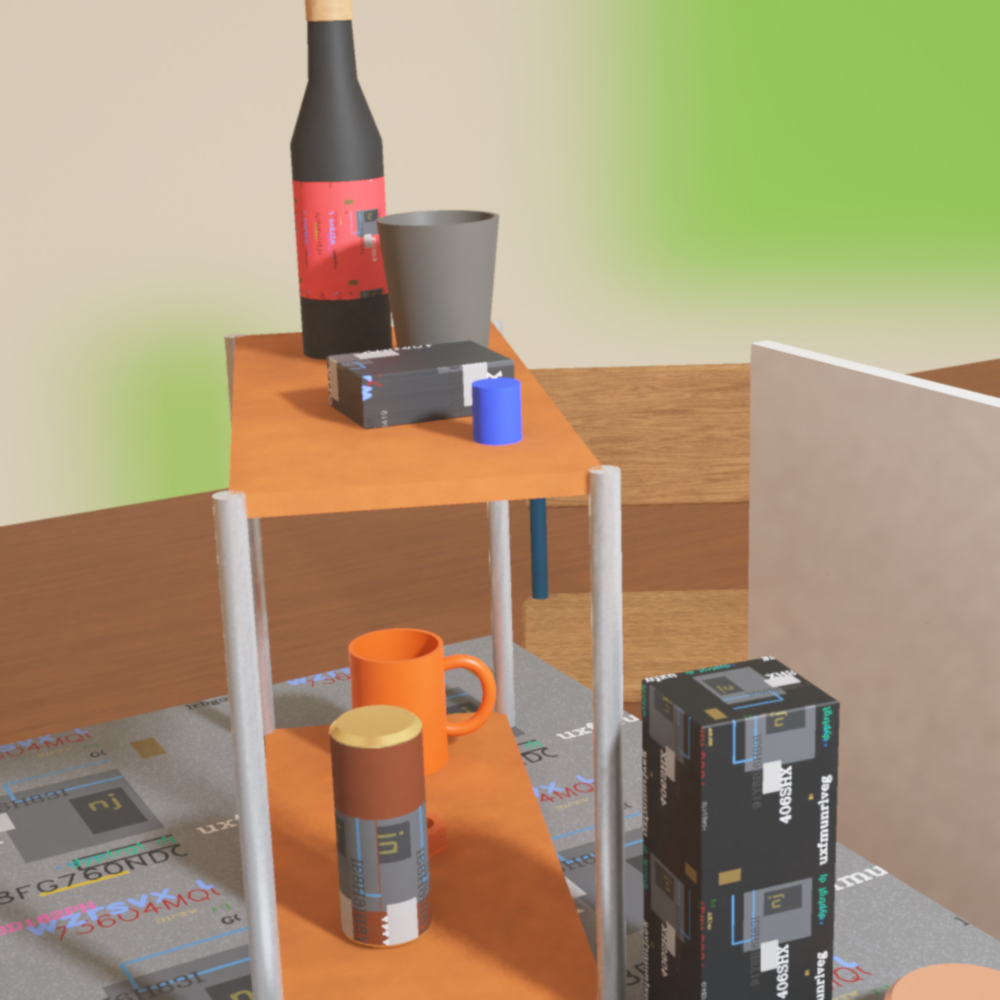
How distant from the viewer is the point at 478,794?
1.195 m

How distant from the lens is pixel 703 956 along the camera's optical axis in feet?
2.810

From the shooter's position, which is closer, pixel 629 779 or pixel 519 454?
pixel 519 454

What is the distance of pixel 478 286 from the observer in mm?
1036

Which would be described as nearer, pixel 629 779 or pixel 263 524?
pixel 629 779

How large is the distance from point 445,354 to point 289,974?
0.364 meters

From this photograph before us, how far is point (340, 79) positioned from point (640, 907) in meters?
0.551

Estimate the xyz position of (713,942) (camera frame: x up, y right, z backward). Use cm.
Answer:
(-21.9, 10.6, -85.6)

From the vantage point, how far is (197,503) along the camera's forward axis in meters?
5.190

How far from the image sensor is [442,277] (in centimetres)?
102.3

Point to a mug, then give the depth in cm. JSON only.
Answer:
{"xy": [416, 684], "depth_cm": 120.5}

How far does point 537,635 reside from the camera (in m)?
2.749

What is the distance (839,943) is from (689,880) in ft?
0.674

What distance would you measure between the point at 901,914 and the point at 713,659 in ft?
5.192

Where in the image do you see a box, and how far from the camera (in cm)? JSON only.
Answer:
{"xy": [411, 382], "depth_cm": 95.0}

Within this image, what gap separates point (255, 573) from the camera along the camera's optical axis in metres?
1.269

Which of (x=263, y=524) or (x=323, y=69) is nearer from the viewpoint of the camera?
(x=323, y=69)

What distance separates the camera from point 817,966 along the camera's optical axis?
34.81 inches

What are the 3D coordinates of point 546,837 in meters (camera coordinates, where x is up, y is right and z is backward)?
(-0.221, 0.030, -1.131)
